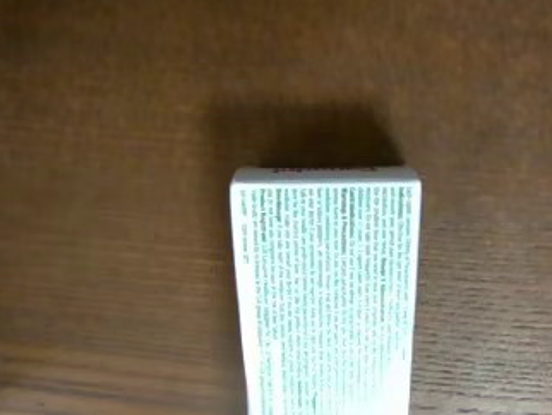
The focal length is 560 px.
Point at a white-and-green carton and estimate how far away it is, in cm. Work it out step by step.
Position in the image: (324, 222)
Edges: (244, 356), (410, 356)
Span in pixels = 410 - 244 = 166 px
Actual span ≈ 4.8 cm
Depth = focal length * actual span / span in pixels = 560 * 4.8 / 166 = 16.2 cm
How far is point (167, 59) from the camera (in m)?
0.164
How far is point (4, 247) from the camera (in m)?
0.181
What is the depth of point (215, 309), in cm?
18.6
